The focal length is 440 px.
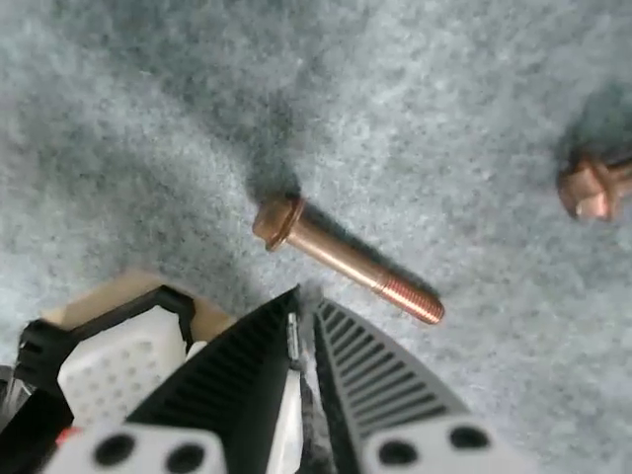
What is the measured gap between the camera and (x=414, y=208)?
0.14m

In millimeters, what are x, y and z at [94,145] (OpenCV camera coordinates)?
(-71, -29, 144)

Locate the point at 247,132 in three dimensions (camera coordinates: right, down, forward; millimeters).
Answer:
(-21, -32, 137)

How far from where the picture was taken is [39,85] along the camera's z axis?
13.5cm

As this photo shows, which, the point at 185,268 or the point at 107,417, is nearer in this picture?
the point at 185,268

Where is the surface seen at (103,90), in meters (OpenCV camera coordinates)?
(-0.064, -0.044, 0.134)

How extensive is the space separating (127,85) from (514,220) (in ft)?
0.41

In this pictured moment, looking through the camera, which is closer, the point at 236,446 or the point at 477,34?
the point at 236,446

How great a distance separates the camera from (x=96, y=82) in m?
0.13

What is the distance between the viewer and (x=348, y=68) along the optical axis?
125 mm

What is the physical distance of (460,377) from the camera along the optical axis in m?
0.18

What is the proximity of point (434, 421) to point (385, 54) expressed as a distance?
0.307ft

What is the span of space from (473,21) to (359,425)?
0.10m

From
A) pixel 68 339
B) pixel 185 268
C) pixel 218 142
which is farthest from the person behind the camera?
pixel 68 339

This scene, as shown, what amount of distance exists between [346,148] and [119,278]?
0.10 m

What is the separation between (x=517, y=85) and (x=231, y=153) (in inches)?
3.37

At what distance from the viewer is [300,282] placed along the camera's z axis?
0.16m

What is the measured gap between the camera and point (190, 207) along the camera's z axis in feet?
0.50

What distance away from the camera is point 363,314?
168 mm

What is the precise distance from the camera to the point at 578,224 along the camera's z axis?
14.3cm

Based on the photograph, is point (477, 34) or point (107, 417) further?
point (107, 417)

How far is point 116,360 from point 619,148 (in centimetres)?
18.8

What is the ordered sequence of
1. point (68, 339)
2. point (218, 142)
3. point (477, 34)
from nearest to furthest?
point (477, 34)
point (218, 142)
point (68, 339)
